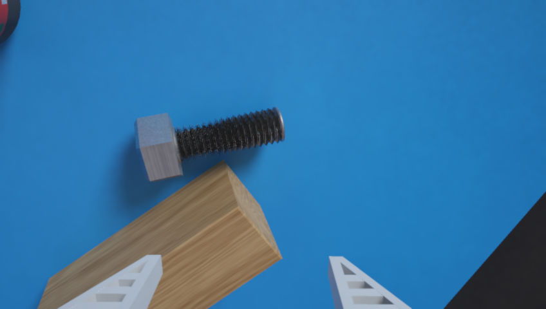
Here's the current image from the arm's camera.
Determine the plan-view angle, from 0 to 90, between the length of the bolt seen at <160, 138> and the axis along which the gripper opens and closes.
7°
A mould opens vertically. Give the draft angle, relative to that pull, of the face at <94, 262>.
0°
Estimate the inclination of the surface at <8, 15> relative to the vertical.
1°
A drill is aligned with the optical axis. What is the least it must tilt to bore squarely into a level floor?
29°
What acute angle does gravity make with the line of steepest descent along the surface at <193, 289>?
90°
